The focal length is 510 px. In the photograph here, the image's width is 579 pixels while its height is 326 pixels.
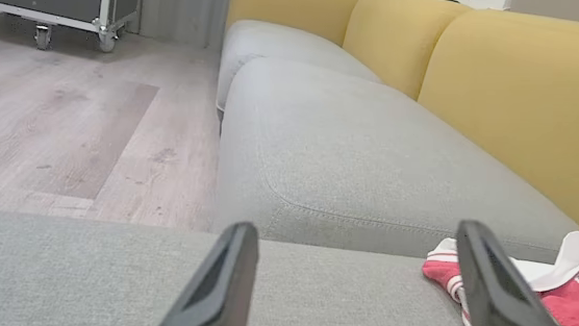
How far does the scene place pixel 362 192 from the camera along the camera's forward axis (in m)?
0.66

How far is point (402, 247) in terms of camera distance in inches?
24.80

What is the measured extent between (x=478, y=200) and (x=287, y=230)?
0.30 metres

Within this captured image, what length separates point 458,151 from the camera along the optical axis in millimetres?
993

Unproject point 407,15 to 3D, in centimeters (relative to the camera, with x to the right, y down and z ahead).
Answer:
(44.5, -55.3, 190.2)

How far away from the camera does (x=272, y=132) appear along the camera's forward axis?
846 millimetres

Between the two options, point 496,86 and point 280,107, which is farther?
point 496,86

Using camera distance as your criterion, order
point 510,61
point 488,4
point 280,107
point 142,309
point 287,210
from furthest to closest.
point 488,4
point 510,61
point 280,107
point 287,210
point 142,309

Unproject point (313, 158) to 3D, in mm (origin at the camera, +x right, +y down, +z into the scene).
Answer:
(37, -5, 728)

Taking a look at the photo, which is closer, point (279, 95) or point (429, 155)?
point (429, 155)

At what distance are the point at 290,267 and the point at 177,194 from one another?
39.58 inches

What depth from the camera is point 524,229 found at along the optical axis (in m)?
0.69

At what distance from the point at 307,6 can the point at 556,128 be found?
1998 mm

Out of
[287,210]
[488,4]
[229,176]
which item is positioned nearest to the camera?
[287,210]

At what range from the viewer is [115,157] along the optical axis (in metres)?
1.49

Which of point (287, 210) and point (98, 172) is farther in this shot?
point (98, 172)

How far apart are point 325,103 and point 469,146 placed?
32.6 cm

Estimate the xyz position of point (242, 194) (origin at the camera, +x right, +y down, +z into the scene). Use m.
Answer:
(-0.063, 0.044, 0.718)

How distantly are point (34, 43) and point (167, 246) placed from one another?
2489mm

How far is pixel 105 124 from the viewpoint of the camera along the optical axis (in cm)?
172.0

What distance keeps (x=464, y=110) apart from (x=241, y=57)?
30.90 inches

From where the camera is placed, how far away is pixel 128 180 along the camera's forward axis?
1361mm

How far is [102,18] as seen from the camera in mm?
2460
